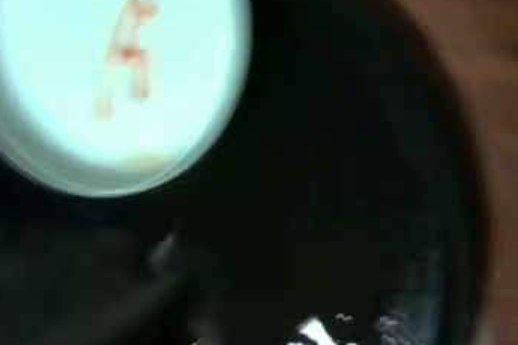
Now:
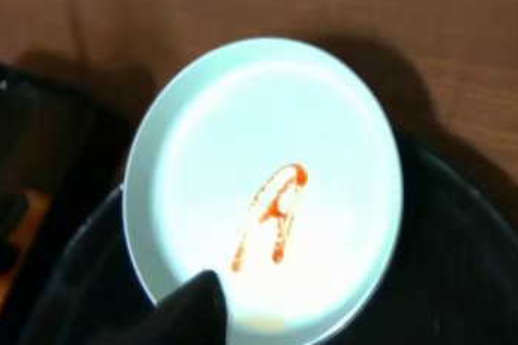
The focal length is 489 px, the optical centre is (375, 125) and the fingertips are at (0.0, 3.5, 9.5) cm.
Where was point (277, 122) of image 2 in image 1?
out of view
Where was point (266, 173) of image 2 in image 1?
[117, 6]
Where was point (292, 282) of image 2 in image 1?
[157, 120]
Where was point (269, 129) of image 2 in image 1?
out of view
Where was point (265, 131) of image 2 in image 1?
out of view
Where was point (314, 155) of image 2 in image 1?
out of view
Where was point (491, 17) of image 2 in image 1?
out of view
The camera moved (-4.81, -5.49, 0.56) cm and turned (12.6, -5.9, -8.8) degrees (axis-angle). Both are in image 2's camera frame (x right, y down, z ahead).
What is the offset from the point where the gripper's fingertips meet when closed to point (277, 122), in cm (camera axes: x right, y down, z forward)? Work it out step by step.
Same point in image 1: out of view, so can't triangulate
Estimated depth ≈ 29.9 cm
Right of the camera = (x − centre x) × depth ÷ focal length = (277 − 375) × 29.9 ÷ 489 = -6.0 cm
Down from the camera = (y − centre y) × depth ÷ focal length = (122 − 125) × 29.9 ÷ 489 = -0.2 cm
Offset = (right, down, depth) − fingertips = (-6.0, -0.2, 29.9) − (0.0, 3.5, 9.5) = (-6.0, -3.7, 20.4) cm
If I closed now, would that point be between the fingertips? no
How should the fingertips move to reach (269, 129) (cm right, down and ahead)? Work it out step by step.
Same point in image 1: out of view, so can't triangulate
Estimated depth ≈ 30.1 cm
Right of the camera = (x − centre x) × depth ÷ focal length = (269 − 375) × 30.1 ÷ 489 = -6.5 cm
Down from the camera = (y − centre y) × depth ÷ focal length = (129 − 125) × 30.1 ÷ 489 = 0.2 cm
Offset = (right, down, depth) − fingertips = (-6.5, 0.2, 30.1) − (0.0, 3.5, 9.5) = (-6.5, -3.3, 20.6) cm
If I closed now, would that point be between the fingertips? no
